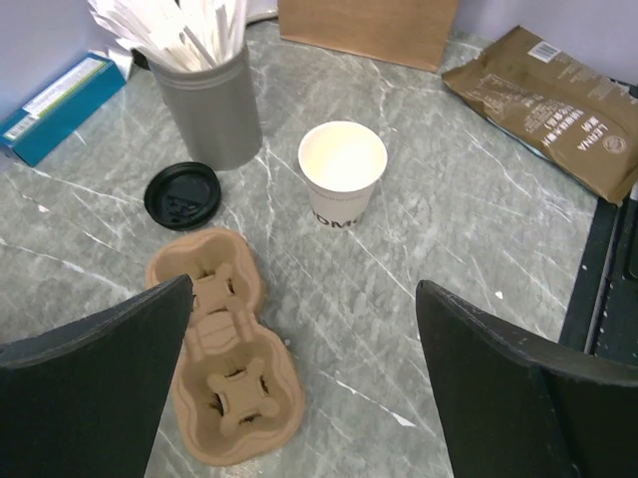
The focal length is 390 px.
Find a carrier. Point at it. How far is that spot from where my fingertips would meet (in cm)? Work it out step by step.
Where the fingertips would meet: at (302, 288), depth ≈ 14.9 cm
Carrier: at (224, 358), depth ≈ 35.5 cm
Ahead = object depth - fingertip depth = 35.5 - 14.9 = 20.6 cm
Right of the fingertips ≈ -7.9 cm
Down from the fingertips ≈ 9.0 cm
Total distance = √(ahead² + right² + down²) = √(20.6² + (-7.9)² + 9.0²) = 23.8 cm
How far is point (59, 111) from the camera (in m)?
0.520
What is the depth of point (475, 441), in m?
0.093
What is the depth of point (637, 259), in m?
0.456
